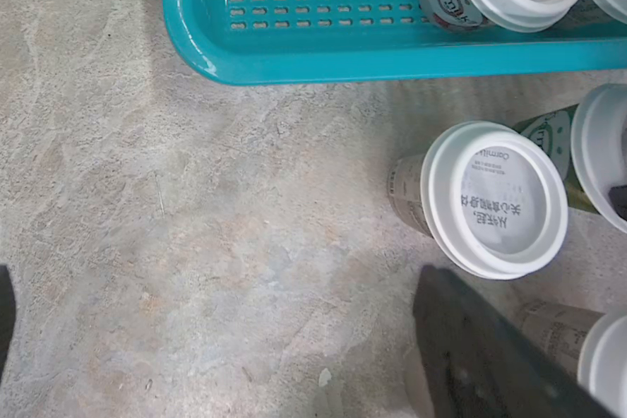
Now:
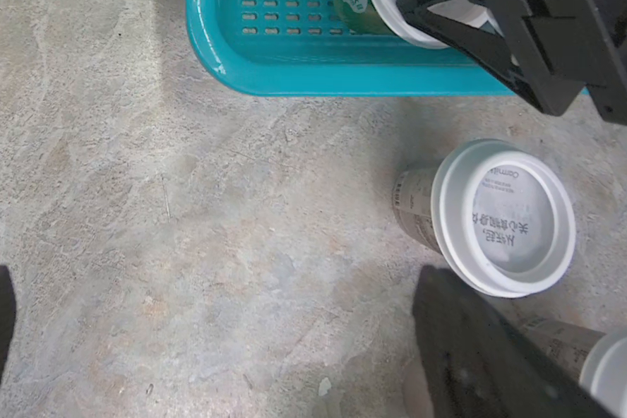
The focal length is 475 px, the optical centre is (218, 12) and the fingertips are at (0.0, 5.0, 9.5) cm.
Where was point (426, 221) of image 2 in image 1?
[418, 206]
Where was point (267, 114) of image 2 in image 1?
[259, 107]
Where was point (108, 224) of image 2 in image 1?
[103, 222]
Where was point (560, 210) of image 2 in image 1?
[551, 189]
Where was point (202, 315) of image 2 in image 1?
[199, 309]
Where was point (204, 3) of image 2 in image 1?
out of view
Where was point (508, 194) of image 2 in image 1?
[499, 176]
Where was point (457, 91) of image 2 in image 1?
[449, 72]
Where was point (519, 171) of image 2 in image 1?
[508, 152]
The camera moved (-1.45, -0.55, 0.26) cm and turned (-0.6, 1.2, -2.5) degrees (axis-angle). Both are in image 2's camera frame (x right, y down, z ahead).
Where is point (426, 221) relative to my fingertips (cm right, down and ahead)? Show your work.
In image 1: (418, 206)
Lens distortion: small
Corrected for the turn = (418, 206) rotated by (0.6, -1.2, 2.5) degrees = (397, 207)
Shift in x = 397 - 426 = -29 px
Pixels from centre = 397 - 218 = 179 px
Depth = (focal length * move right - pixels from centre * move ahead) / shift = (475 * (-1.45) - 179 * 0.26) / (-29) = (-688.75 - 46.54) / (-29) = -735.29 / (-29) = 25.4 cm
Right of the camera: about 11.2 cm
Down from the camera: about 10.4 cm
From the fingertips = (right, down, depth) - fingertips = (11.2, 10.4, 25.4) - (0.0, 5.0, 9.5) = (11.2, 5.4, 15.9) cm
Would closing now pinch that exact spot? no
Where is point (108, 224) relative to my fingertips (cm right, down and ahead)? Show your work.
In image 1: (103, 222)
Lens distortion: small
Corrected for the turn = (103, 222) rotated by (0.6, -1.2, 2.5) degrees = (84, 212)
Shift in x = 84 - 108 = -24 px
Pixels from centre = 84 - 218 = -134 px
Depth = (focal length * move right - pixels from centre * move ahead) / shift = (475 * (-1.45) - (-134) * 0.26) / (-24) = (-688.75 - (-34.84)) / (-24) = -653.91 / (-24) = 27.2 cm
Right of the camera: about -6.3 cm
Down from the camera: about 11.3 cm
From the fingertips = (right, down, depth) - fingertips = (-6.3, 11.3, 27.2) - (0.0, 5.0, 9.5) = (-6.3, 6.3, 17.7) cm
Would closing now pinch that exact spot? no
